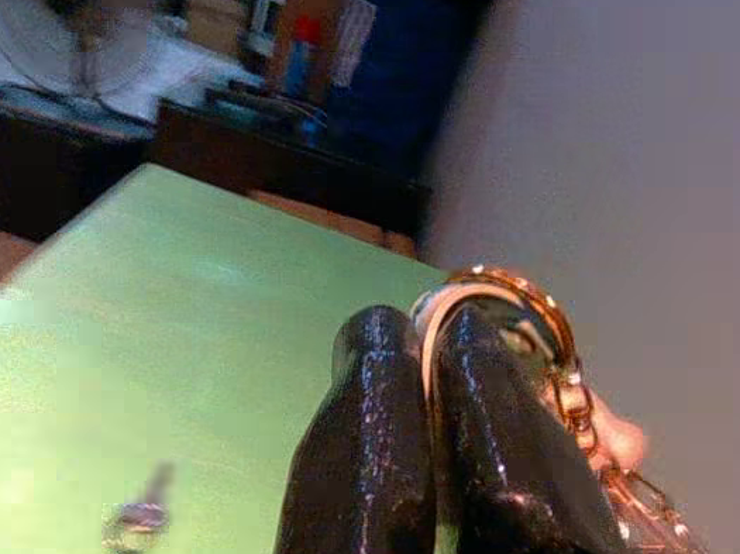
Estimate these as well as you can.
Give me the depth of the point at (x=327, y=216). It's about 1033 mm away.
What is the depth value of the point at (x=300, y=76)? Roughly 1270 mm from the viewpoint.
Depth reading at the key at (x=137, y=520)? Close to 308 mm.
